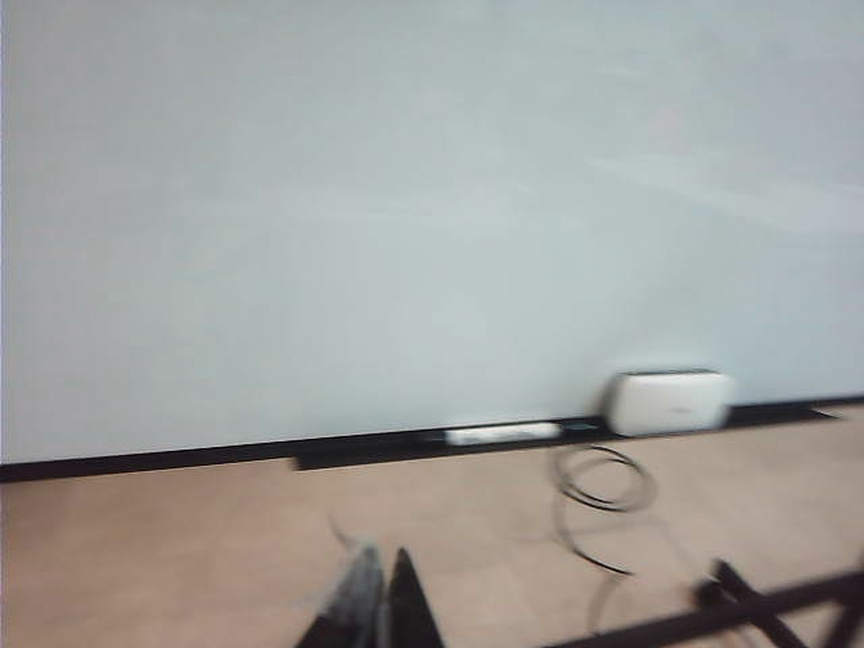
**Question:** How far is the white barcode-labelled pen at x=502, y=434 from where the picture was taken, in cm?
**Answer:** That's 57 cm.

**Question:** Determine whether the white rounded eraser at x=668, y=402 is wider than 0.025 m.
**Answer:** yes

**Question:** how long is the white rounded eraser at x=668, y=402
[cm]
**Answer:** Approximately 13 cm.

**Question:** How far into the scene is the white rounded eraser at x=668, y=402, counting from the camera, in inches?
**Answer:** 23 in or so.

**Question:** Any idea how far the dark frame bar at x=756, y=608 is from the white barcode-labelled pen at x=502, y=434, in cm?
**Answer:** Just about 57 cm.

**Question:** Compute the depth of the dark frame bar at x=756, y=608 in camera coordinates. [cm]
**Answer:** Estimated at 87 cm.

